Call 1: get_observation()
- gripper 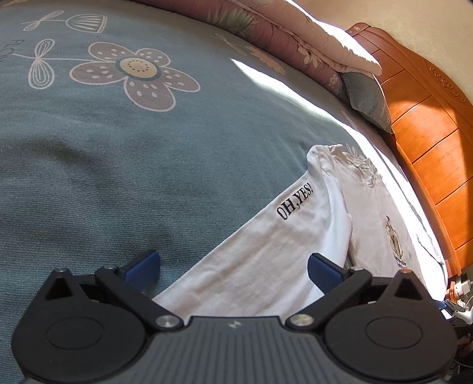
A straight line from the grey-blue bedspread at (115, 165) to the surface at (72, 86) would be 11.9 cm long.
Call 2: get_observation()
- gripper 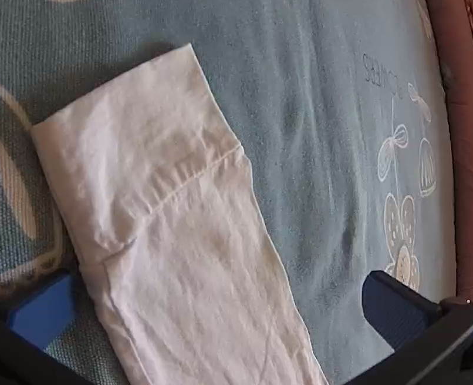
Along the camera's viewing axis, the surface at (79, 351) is 12.7 cm out.
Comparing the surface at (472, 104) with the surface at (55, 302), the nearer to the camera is the surface at (55, 302).
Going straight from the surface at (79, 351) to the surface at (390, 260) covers 32.8 cm.
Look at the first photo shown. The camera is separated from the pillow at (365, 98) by 87.0 cm.
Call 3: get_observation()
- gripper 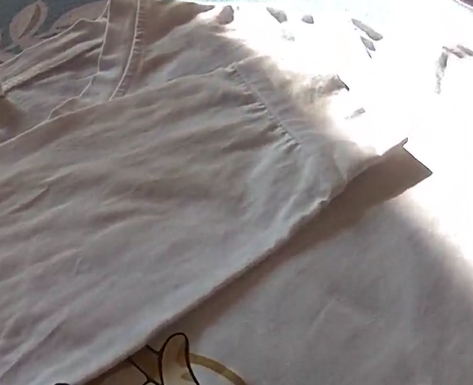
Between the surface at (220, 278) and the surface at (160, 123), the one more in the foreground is the surface at (220, 278).
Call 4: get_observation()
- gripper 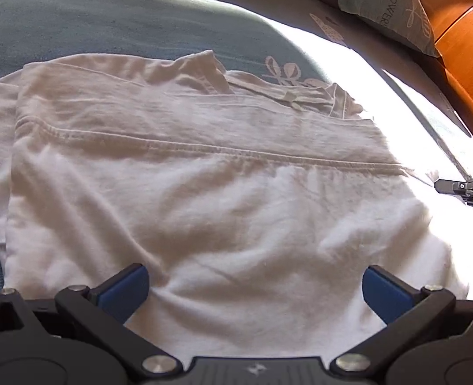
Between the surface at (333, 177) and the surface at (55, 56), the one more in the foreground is the surface at (55, 56).
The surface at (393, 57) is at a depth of 74.0 cm.
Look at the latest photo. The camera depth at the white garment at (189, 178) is 20.4 cm.
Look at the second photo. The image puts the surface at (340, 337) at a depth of 27.9 cm.
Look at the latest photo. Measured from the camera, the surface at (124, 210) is 16.6 cm away.
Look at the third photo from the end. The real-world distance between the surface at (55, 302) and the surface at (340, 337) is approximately 21.6 cm.
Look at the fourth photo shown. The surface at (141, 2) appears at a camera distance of 31.3 cm.
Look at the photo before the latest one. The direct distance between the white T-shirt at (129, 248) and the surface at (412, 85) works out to 19.5 cm.
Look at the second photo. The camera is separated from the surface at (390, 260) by 39.0 cm.
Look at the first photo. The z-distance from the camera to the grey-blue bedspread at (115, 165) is 15.8 cm.
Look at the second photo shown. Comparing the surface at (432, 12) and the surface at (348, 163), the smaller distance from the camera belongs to the surface at (348, 163).
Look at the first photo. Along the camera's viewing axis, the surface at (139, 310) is 6.4 cm out.
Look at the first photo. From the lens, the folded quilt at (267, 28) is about 63.9 cm away.
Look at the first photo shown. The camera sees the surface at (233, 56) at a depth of 45.2 cm.
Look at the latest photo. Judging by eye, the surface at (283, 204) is 23.1 cm from the camera.
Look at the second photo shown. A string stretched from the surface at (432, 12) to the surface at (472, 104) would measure 22.5 cm.
